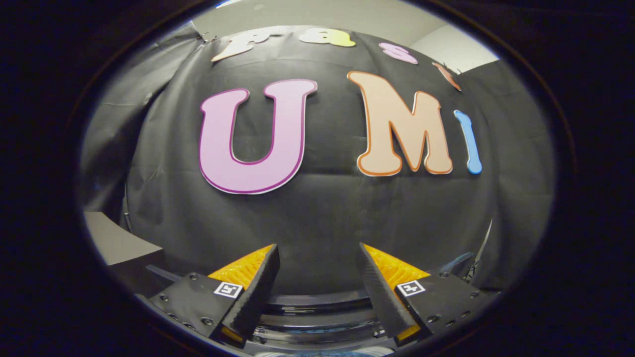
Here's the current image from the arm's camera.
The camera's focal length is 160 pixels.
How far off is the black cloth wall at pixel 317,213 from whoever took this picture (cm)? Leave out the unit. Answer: 28.9
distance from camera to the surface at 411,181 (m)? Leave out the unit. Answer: 0.330
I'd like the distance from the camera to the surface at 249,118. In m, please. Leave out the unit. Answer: 0.269
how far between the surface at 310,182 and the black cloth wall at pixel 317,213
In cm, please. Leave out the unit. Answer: 6.6
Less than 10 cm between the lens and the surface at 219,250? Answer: nope
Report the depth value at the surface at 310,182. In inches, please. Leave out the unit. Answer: 11.3
